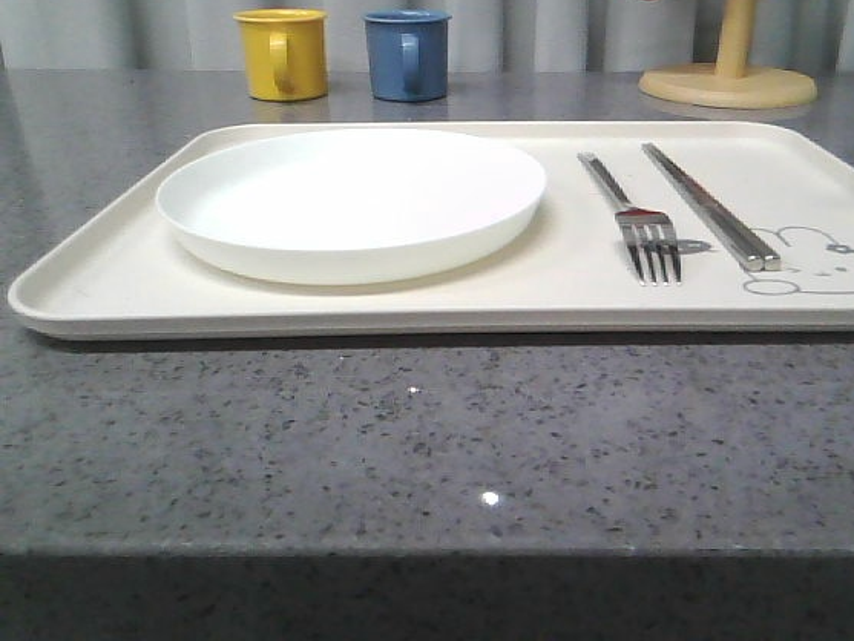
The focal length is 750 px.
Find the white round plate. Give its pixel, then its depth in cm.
(220, 206), 38.7 cm
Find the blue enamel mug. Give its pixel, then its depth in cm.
(407, 46), 60.3 cm
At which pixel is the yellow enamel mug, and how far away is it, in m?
(284, 52), 0.604 m
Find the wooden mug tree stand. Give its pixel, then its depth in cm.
(725, 83), 66.2 cm
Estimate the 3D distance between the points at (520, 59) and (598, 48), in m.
0.086
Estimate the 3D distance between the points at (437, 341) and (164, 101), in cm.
72.0
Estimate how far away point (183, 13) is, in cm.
81.3
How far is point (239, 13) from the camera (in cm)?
75.2
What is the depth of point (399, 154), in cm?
45.1
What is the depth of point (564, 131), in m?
0.501
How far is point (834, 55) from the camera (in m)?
0.817
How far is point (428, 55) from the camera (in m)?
0.623
